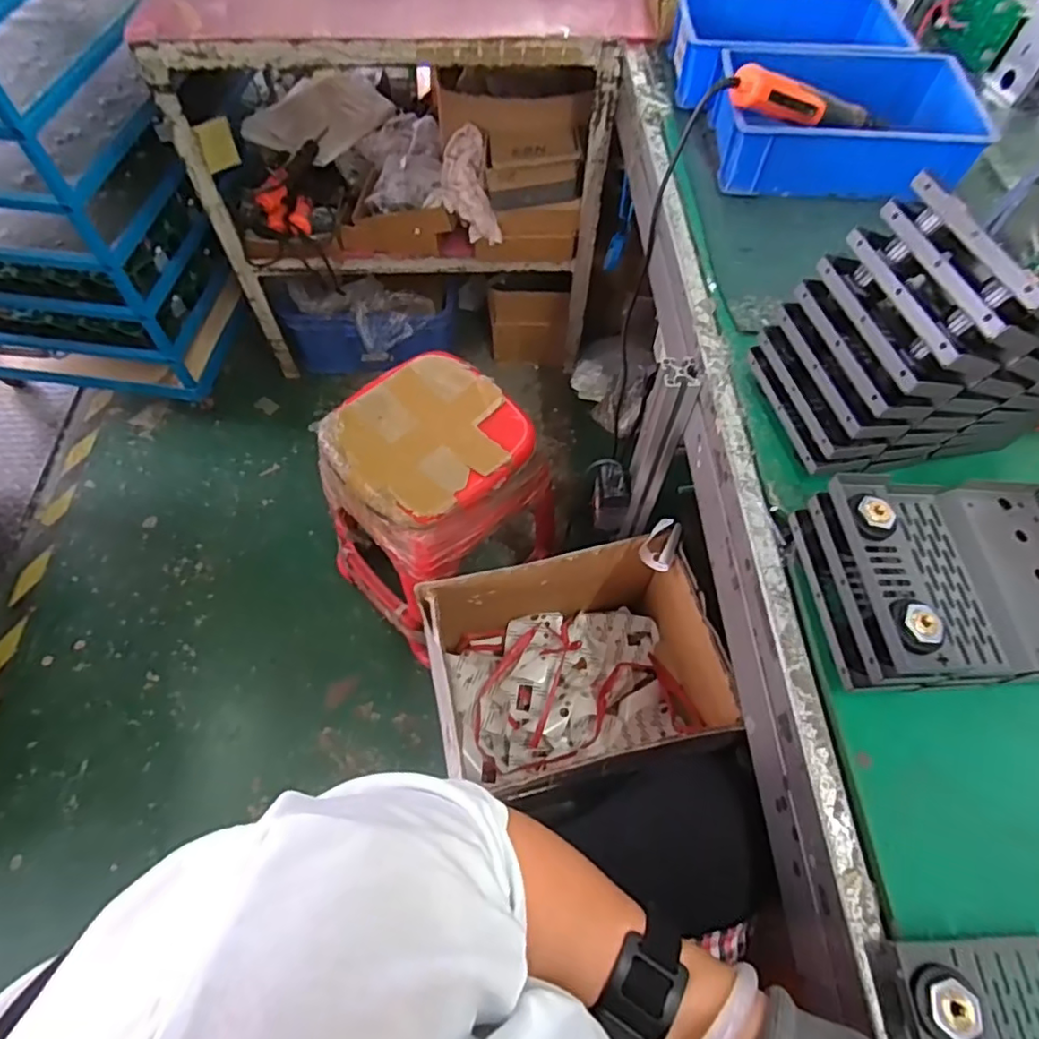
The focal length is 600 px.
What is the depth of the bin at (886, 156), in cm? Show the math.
Edges: (709, 124), (995, 129)
True span ≈ 36.5 cm
Span in pixels = √((995 - 709)² + (129 - 124)²) = 286 px
Distance from the camera = focal length · true span / span in pixels = 600 · 36.5 / 286 = 76.6 cm
